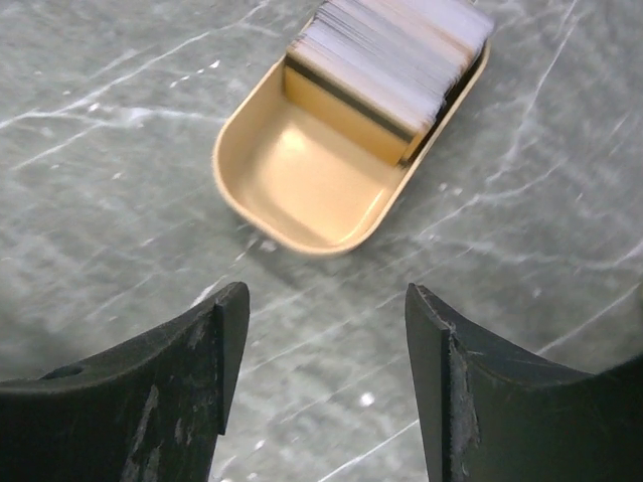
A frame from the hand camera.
With respect to the fingertips, the tan tray @ (311, 191) shows up on the left side of the frame.
Decreasing the gripper's distance from the credit cards @ (391, 55) requires a lateral move to the right.
the on-screen vertical direction for getting the tan tray @ (311, 191) to the credit cards @ (391, 55) is up
